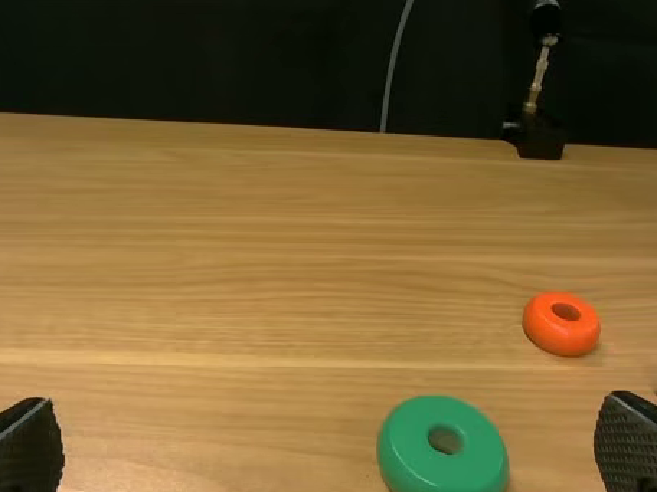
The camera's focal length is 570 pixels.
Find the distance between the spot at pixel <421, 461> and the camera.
24.1 cm
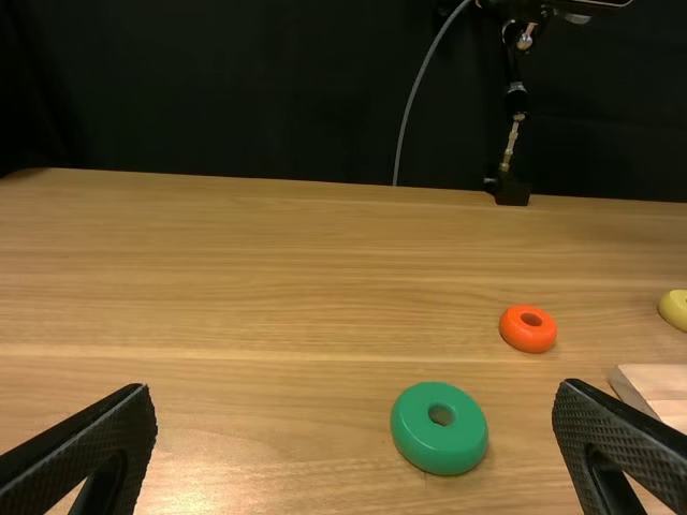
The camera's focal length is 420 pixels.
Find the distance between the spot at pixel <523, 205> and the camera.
58.9 cm
